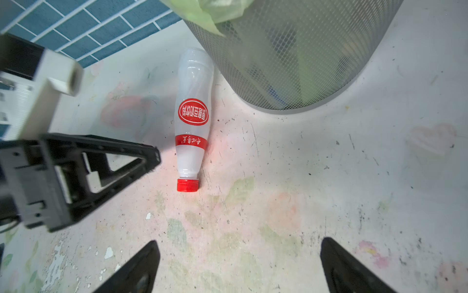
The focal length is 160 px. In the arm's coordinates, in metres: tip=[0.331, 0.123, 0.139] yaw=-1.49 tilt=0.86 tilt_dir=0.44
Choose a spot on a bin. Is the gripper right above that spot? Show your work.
Bin: at (291, 63)
Going straight down, the gripper lands at: (274, 228)
Gap right in the image ≈ 0.042 m
Gap up in the image ≈ 0.138 m
Image right, in the arm's axes = (cos(yaw), sin(yaw)) = (cos(-1.49), sin(-1.49)) = (0.081, -0.997)
Image up, in the arm's axes = (-sin(yaw), cos(yaw)) = (0.997, 0.081)
Move = gap right × image right + gap up × image up = 0.042 × (0.081, -0.997) + 0.138 × (0.997, 0.081) = (0.141, -0.031) m
Goal = tip + move = (0.331, 0.123) + (0.141, -0.031) = (0.472, 0.092) m
Length of the move = √(0.141² + (-0.031)²) = 0.144 m
Lined up (within 0.02 m)? 0.144 ≥ 0.02, so no
